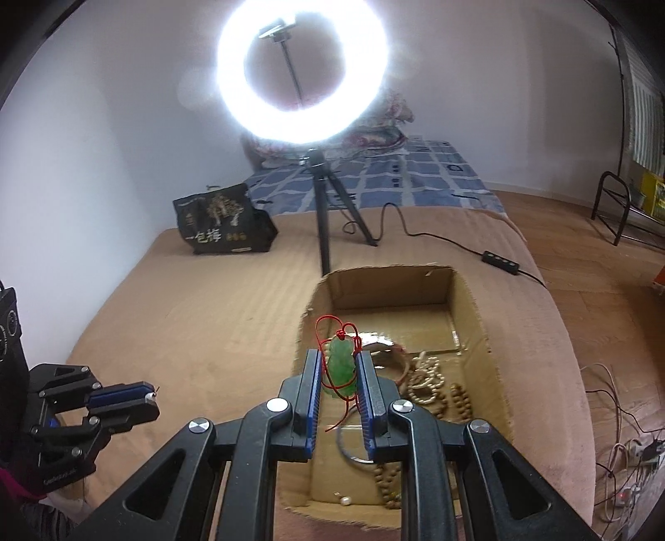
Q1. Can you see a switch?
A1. yes

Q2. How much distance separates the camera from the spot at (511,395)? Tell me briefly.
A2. Roughly 21.3 cm from the viewpoint.

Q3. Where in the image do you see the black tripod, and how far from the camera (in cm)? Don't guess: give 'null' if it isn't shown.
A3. (320,208), 38.9 cm

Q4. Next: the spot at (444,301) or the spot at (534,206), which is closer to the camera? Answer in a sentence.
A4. That's the spot at (444,301).

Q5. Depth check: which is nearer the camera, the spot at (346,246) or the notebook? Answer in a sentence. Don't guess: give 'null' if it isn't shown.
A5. null

